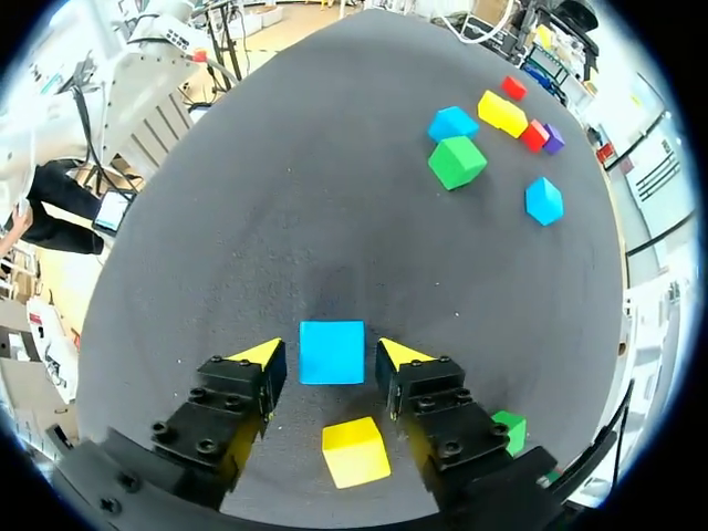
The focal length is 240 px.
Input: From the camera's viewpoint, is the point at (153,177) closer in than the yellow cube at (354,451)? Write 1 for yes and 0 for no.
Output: 0
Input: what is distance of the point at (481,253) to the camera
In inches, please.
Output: Approx. 6 in
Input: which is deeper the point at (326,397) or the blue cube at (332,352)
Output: The point at (326,397)
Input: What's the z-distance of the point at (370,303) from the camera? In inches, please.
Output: Approx. 5 in
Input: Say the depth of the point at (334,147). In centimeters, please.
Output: Approx. 17 cm
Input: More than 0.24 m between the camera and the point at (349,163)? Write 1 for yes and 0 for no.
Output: 0
